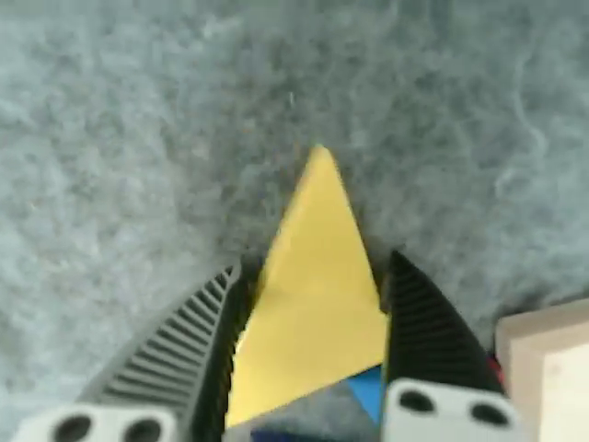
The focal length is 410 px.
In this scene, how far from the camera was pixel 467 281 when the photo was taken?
11.8cm

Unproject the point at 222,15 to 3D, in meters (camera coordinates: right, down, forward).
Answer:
(-0.015, -0.045, 0.091)

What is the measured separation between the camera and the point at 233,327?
104mm

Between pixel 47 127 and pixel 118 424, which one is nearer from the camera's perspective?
pixel 118 424

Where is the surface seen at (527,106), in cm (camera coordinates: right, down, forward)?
(5.4, -2.7, 9.7)

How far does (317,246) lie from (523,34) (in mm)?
67

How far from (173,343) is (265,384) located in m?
0.048

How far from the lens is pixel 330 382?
5.10 inches

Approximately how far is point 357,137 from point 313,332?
0.188 ft

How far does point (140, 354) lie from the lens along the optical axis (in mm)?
89

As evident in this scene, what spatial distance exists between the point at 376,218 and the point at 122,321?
0.082 m

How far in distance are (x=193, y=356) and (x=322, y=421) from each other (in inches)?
2.90

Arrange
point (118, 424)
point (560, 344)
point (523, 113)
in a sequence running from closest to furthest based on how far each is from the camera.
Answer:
point (118, 424), point (523, 113), point (560, 344)

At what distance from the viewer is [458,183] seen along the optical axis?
105 millimetres

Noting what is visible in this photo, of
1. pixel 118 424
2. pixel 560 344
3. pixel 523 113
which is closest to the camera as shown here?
pixel 118 424

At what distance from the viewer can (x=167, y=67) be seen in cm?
9.6

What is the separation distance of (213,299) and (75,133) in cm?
5.3

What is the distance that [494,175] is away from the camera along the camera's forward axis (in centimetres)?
10.4

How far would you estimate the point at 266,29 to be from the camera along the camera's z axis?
0.302 ft

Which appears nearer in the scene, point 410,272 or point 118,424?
point 118,424

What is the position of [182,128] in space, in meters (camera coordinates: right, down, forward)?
(-0.027, -0.023, 0.102)

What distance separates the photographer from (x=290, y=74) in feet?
0.314

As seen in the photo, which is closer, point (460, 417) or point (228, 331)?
point (460, 417)
